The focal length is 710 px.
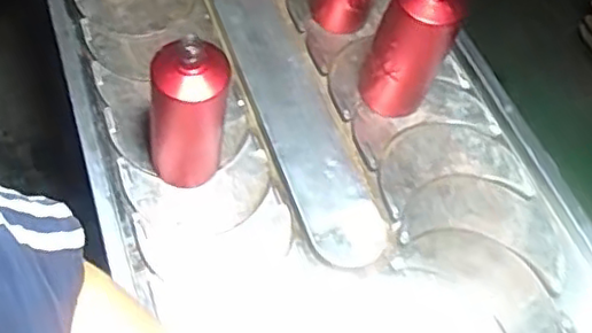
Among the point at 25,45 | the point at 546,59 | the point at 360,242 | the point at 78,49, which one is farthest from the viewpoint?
the point at 546,59

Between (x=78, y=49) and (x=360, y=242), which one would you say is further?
(x=78, y=49)

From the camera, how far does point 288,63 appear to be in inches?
37.18

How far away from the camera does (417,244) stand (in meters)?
0.857

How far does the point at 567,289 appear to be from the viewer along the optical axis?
0.860 m

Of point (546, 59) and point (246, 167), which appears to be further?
point (546, 59)

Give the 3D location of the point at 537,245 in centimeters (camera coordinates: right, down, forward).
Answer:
(27.5, 8.9, 88.4)

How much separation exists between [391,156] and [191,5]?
1.168 ft

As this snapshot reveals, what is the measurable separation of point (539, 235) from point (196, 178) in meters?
0.408

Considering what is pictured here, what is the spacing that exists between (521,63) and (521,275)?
4.499 feet

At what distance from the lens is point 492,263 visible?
858 mm

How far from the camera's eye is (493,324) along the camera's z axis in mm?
816

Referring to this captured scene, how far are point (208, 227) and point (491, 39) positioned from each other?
156.0cm

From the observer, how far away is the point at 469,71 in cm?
99.8

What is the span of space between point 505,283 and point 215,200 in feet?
1.104

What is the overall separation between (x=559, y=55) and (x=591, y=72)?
0.344ft

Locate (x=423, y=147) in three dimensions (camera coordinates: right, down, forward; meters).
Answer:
(0.159, -0.025, 0.935)

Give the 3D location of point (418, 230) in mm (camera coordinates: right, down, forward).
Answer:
(140, 73, 872)

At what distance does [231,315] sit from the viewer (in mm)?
800

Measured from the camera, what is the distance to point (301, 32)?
101.1 centimetres

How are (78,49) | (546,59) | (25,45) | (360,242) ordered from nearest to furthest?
1. (360,242)
2. (78,49)
3. (25,45)
4. (546,59)

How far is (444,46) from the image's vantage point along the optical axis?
854mm

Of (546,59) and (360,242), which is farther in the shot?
(546,59)
